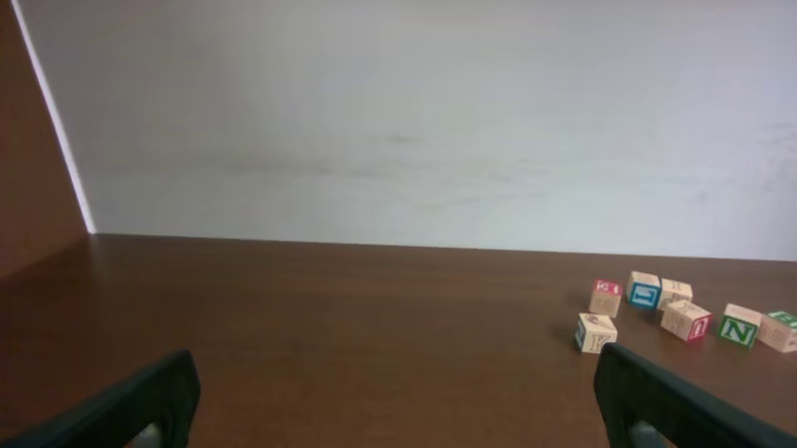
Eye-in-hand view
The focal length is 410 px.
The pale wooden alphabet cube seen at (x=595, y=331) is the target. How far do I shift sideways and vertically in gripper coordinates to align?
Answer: Right 19.9 centimetres, down 20.3 centimetres
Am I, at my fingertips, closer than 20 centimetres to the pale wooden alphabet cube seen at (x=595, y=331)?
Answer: No
